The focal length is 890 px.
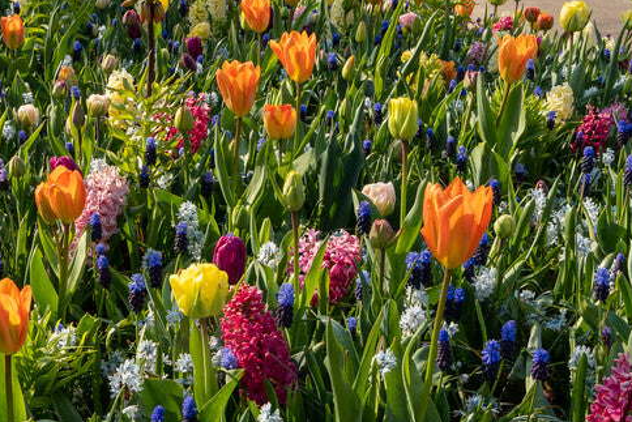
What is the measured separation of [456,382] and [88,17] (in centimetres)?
319

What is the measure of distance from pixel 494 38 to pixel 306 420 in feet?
11.9

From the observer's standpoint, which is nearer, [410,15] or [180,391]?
[180,391]

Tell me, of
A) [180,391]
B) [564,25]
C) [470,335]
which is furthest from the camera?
[564,25]

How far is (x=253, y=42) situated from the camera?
3854 millimetres

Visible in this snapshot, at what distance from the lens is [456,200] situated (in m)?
1.43

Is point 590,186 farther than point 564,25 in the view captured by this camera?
No

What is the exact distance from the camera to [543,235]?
254 cm

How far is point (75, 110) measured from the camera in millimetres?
2632

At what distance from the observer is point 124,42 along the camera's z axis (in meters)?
4.29

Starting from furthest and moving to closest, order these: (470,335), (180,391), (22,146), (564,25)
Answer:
(564,25) → (22,146) → (470,335) → (180,391)

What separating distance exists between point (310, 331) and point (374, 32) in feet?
9.01

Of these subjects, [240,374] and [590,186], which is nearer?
[240,374]

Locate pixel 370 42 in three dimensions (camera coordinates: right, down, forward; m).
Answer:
(0.27, -0.85, 4.53)

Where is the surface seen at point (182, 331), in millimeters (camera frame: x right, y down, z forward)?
(-259, 233, 1702)

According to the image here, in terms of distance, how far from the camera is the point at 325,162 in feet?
8.60

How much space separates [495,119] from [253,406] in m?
1.85

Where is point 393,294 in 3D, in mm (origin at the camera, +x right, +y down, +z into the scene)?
(179, 195, 2100)

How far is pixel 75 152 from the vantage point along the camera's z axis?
2.77 m

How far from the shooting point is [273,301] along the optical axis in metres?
1.86

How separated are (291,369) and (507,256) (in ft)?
2.70

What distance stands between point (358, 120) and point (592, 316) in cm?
115

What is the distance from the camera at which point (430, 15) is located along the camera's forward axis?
15.6 feet
